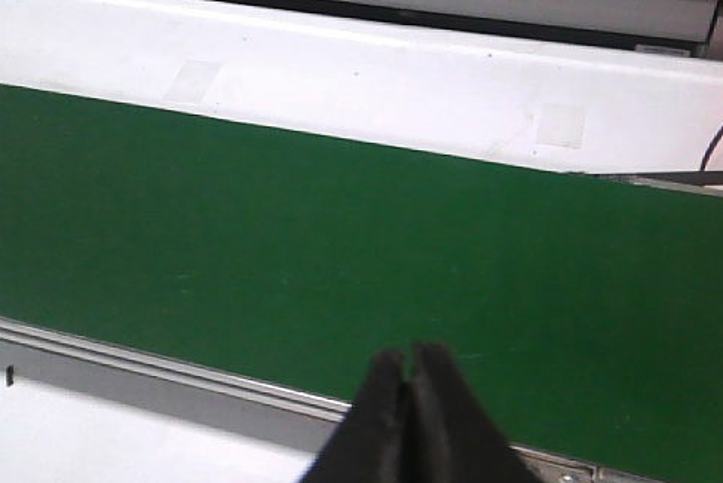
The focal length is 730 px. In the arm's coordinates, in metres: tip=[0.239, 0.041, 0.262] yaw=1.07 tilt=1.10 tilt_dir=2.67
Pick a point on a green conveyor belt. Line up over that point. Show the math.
Green conveyor belt: at (618, 318)
Going straight down, the gripper lands: below the picture
Offset right in the picture ≈ 0.079 m
Offset up in the picture ≈ 0.125 m
Picture right, in the arm's axes = (cos(yaw), sin(yaw)) = (cos(1.07), sin(1.07)) = (0.480, 0.877)
Picture up, in the arm's axes = (-sin(yaw), cos(yaw)) = (-0.877, 0.480)
Move = offset right × picture right + offset up × picture up = 0.079 × (0.480, 0.877) + 0.125 × (-0.877, 0.480) = (-0.072, 0.129) m
New position = tip + move = (0.239, 0.041) + (-0.072, 0.129) = (0.167, 0.170) m
Length of the move = √((-0.072)² + 0.129²) = 0.148 m
Lined up before moving (within 0.02 m)? 0.148 ≥ 0.02, so no
